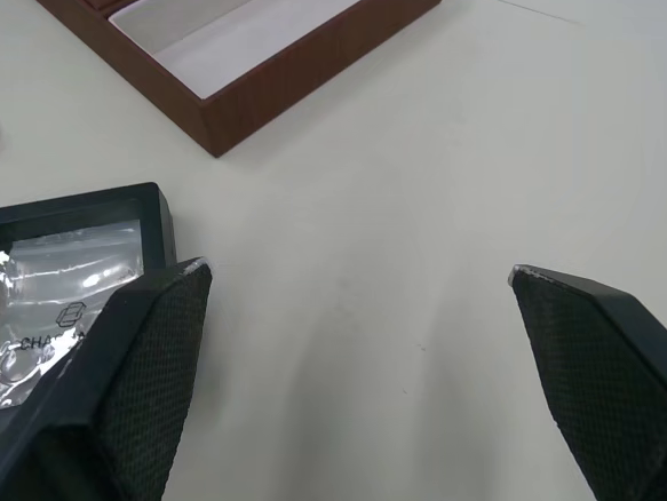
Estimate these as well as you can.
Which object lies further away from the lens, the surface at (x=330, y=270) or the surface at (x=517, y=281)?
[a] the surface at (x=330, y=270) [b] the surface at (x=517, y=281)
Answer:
a
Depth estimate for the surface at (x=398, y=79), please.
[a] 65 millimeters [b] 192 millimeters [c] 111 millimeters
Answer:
b
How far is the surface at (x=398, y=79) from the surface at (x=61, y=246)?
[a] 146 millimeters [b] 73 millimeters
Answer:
a
